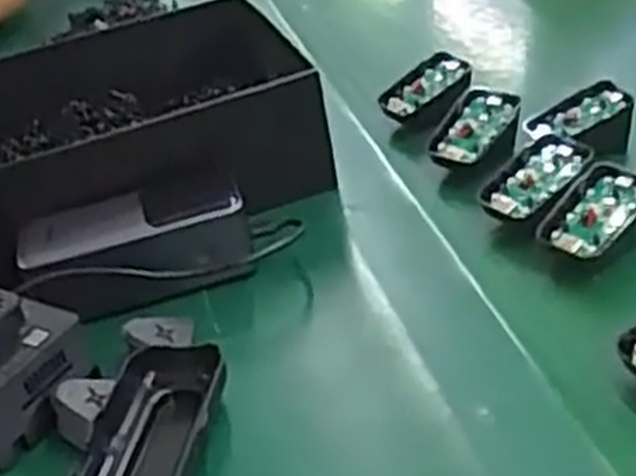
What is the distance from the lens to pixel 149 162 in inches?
23.67

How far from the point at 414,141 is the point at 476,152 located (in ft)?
0.235

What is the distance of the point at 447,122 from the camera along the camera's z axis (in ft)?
2.244

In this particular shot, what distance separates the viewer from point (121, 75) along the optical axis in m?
0.760

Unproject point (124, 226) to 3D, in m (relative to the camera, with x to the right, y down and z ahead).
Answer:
(-0.112, -0.006, 0.567)

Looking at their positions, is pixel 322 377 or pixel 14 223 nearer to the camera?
pixel 322 377

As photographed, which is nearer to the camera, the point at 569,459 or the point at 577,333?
the point at 569,459

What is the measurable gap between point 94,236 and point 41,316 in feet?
0.215

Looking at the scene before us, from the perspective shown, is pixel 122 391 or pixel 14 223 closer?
pixel 122 391

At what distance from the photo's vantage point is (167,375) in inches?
19.57

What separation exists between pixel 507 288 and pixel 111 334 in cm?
23.4

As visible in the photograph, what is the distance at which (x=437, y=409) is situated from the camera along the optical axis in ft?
1.565

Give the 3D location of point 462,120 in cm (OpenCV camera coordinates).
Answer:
(10.0, -8.1, 67.2)

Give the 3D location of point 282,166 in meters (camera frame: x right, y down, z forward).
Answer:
(-0.023, -0.046, 0.630)

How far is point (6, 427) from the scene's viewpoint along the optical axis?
18.62 inches

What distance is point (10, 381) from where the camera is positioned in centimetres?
47.2

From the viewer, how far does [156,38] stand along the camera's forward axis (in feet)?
2.474

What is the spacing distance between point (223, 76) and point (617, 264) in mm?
327

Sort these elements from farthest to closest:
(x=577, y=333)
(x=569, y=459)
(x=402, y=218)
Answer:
1. (x=402, y=218)
2. (x=577, y=333)
3. (x=569, y=459)

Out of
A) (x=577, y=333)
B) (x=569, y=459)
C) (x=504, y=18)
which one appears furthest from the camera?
(x=504, y=18)

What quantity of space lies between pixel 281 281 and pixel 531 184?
0.164 m

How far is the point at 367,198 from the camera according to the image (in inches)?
25.24

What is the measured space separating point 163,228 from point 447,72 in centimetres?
27.9
